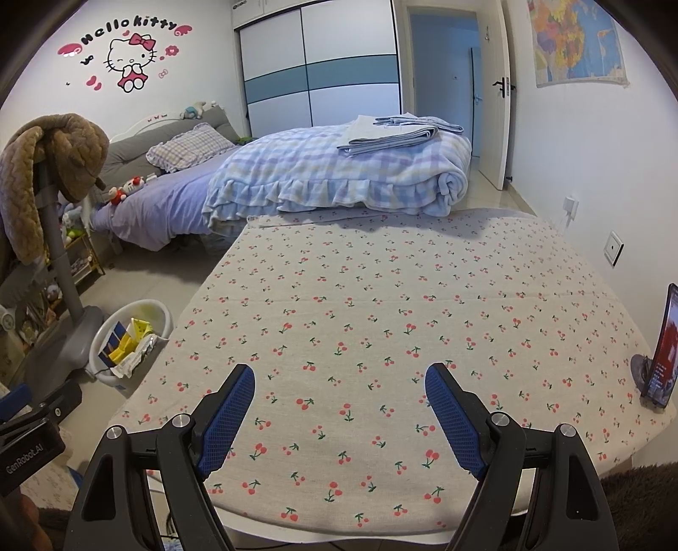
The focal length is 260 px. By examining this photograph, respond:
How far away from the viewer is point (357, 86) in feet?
5.88

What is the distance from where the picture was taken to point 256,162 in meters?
0.58

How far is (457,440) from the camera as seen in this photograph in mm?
75

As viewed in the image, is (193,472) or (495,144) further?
(495,144)

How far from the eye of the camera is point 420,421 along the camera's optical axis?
0.21 m

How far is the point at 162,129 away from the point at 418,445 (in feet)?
7.62

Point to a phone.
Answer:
(661, 352)

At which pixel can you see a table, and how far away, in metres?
(381, 321), 0.317 metres

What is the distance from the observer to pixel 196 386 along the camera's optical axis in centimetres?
25.4

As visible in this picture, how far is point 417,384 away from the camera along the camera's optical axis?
0.805 feet

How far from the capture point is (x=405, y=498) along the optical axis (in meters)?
0.16

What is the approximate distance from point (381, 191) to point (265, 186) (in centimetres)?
28.3

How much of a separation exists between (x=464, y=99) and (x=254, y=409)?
4.33m

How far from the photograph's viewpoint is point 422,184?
0.46m

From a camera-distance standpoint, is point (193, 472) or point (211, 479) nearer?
point (193, 472)

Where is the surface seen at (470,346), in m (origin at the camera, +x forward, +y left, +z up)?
(0.274, -0.150, -0.055)

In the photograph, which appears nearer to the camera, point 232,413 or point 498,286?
point 232,413

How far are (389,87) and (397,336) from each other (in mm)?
2410

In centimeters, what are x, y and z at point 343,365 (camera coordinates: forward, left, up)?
(27.2, -0.2, -7.2)
